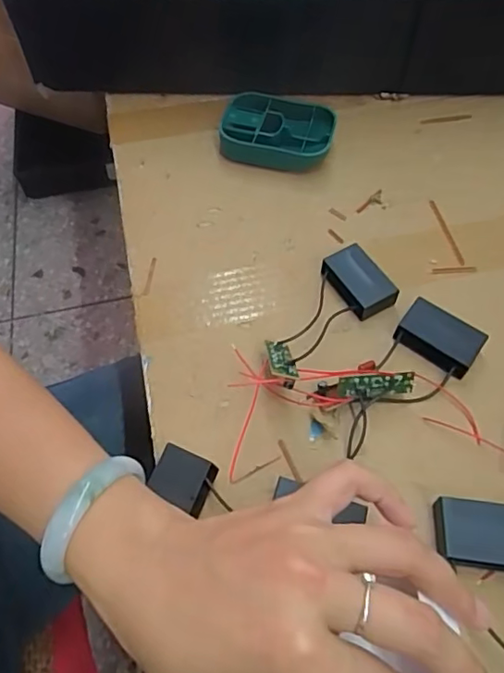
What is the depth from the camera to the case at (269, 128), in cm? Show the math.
Edges: (219, 124), (331, 144)
Physical size parallel to the image plane ≈ 9.7 cm
Size in pixels = sqrt((331 - 219)^2 + (144 - 124)^2) = 114 px
Focal length ≈ 550 px
Depth = focal length * physical size / size in pixels = 550 * 9.7 / 114 = 46.8 cm
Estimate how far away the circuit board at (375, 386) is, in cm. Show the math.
Edges: (336, 388), (413, 384)
Physical size parallel to the image plane ≈ 4.5 cm
Size in pixels = sqrt((413 - 336)^2 + (388 - 384)^2) = 77 px
Depth = focal length * physical size / size in pixels = 550 * 4.5 / 77 = 32.1 cm
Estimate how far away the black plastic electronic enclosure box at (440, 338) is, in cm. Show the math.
Edges: (402, 317), (476, 359)
Physical size parallel to the image plane ≈ 5.4 cm
Size in pixels = sqrt((476 - 402)^2 + (359 - 317)^2) = 85 px
Depth = focal length * physical size / size in pixels = 550 * 5.4 / 85 = 34.9 cm
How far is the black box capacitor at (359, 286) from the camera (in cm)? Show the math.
Edges: (334, 252), (383, 310)
Physical size parallel to the image plane ≈ 5.2 cm
Size in pixels = sqrt((383 - 334)^2 + (310 - 252)^2) = 76 px
Depth = focal length * physical size / size in pixels = 550 * 5.2 / 76 = 37.6 cm
